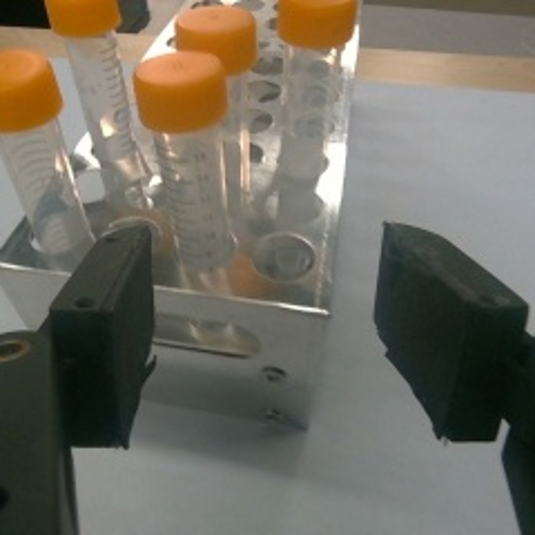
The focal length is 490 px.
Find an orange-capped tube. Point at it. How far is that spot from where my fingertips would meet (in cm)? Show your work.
Where the fingertips would meet: at (269, 295), depth ≈ 11.2 cm
Orange-capped tube: at (177, 79), depth ≈ 10.3 cm
Ahead = object depth − fingertip depth = 10.3 − 11.2 = -0.9 cm
Right of the fingertips ≈ -2.0 cm
Down from the fingertips ≈ -4.7 cm
Straight-line distance = √(ahead² + right² + down²) = √((-0.9)² + (-2.0)² + (-4.7)²) = 5.2 cm
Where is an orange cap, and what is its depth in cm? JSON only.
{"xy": [7, 79], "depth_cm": 10.8}
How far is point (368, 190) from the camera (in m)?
0.28
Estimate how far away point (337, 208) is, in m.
0.15
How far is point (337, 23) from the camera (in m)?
0.12
